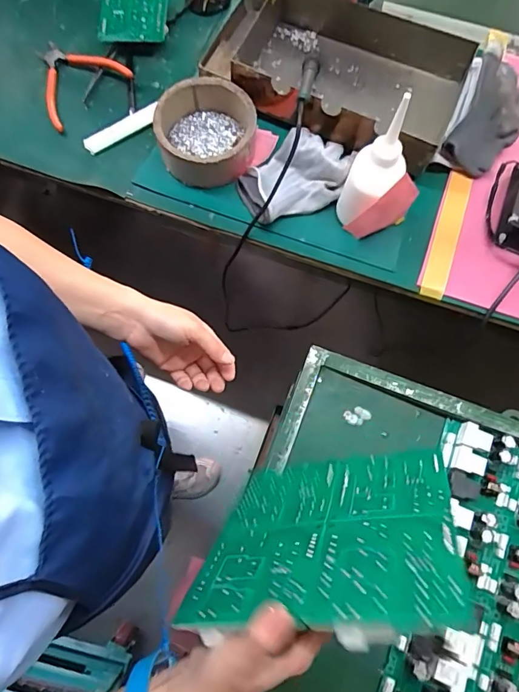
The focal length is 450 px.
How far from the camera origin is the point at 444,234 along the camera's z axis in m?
0.560

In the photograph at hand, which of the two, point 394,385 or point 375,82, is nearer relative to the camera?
point 394,385

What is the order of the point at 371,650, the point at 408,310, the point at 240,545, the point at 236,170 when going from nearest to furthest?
the point at 240,545
the point at 371,650
the point at 236,170
the point at 408,310

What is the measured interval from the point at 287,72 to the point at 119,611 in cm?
117.3

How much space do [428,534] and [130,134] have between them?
1.888 ft

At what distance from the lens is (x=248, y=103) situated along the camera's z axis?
0.553 m

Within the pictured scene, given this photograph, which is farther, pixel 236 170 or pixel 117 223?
pixel 117 223

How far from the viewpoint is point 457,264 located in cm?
54.6

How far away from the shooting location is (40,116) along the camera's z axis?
598 mm

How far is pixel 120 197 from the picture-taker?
0.571m

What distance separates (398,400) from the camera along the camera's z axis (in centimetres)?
56.3

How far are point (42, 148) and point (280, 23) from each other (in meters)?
0.376

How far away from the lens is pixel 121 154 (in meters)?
0.589

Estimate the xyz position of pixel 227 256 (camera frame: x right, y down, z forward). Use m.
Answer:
(-0.096, -0.266, 1.329)

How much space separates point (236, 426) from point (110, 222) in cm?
72.9

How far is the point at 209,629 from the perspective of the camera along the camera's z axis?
287 millimetres

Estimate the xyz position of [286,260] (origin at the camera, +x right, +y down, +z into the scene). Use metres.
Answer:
(0.080, -0.255, 1.330)

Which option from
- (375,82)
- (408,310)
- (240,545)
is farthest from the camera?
(408,310)

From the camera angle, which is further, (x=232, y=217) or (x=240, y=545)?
(x=232, y=217)

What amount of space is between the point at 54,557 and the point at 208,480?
933 mm

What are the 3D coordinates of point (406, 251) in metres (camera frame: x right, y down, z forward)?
(0.183, -0.118, 0.556)

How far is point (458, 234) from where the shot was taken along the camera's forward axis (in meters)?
0.558

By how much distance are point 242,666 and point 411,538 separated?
13.1 cm
